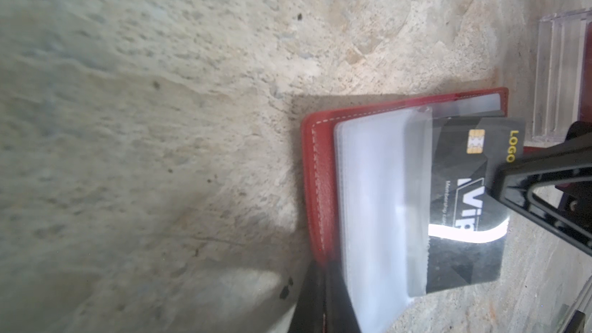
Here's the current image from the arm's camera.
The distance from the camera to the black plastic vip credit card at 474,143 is 122 millimeters.
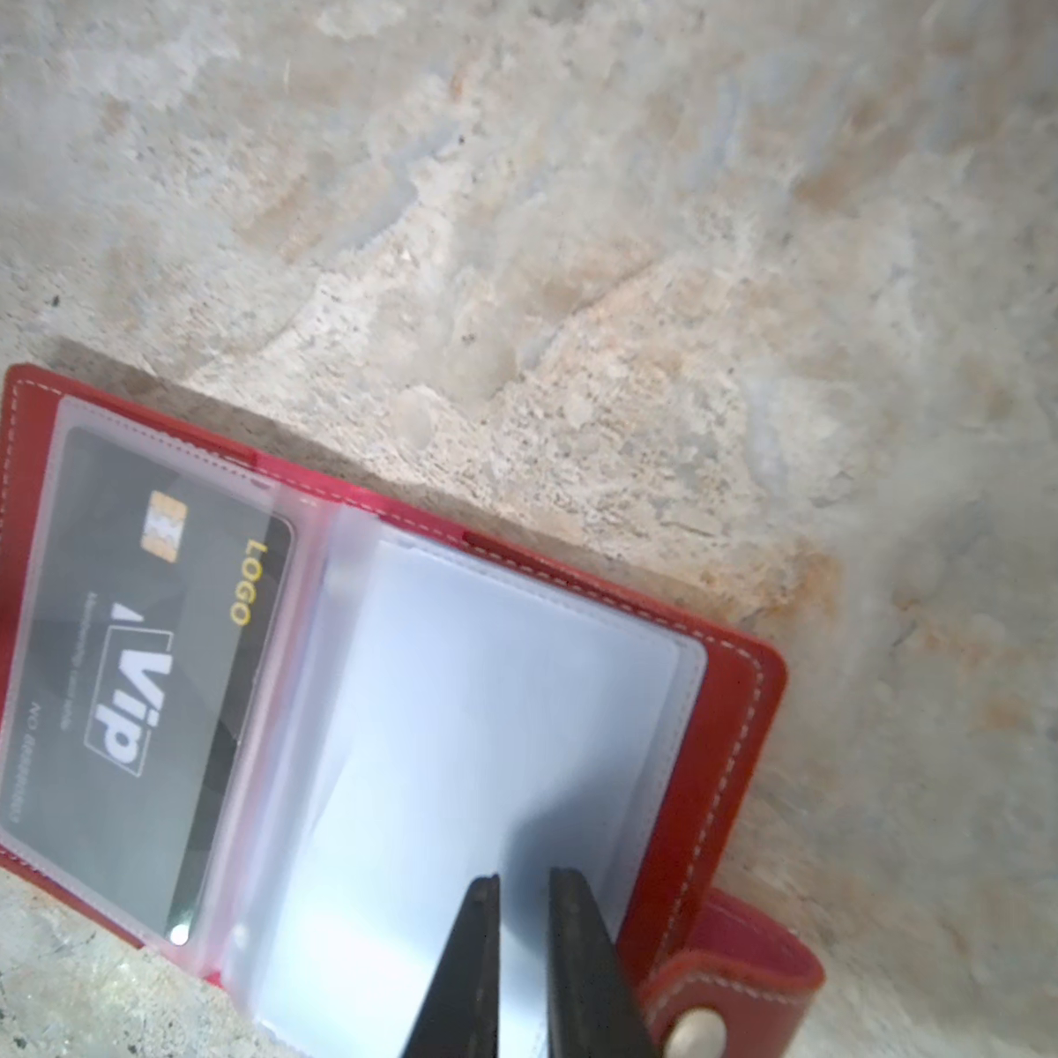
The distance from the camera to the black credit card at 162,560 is 119 millimeters.
